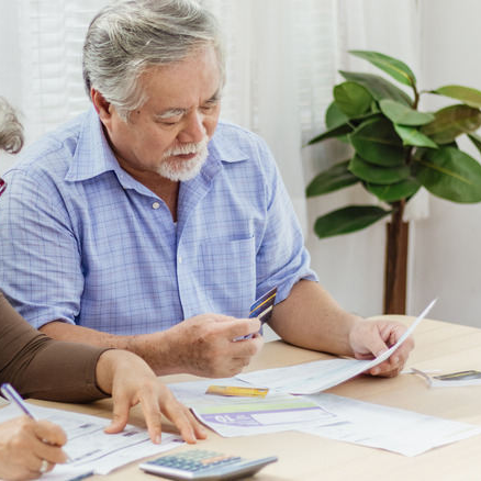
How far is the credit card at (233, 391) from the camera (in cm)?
203.0
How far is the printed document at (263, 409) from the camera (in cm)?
196.2
